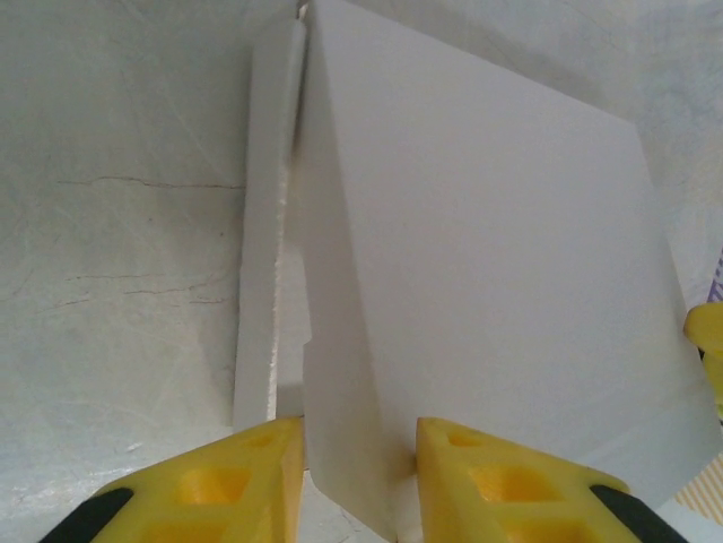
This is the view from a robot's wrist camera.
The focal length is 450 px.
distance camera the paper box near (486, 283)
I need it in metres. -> 0.13 metres.
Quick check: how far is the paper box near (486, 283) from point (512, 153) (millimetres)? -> 51 millimetres.
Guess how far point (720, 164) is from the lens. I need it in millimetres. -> 395 millimetres.
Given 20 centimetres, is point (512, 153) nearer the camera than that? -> Yep.
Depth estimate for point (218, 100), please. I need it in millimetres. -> 130 millimetres.
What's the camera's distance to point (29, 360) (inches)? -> 5 inches.
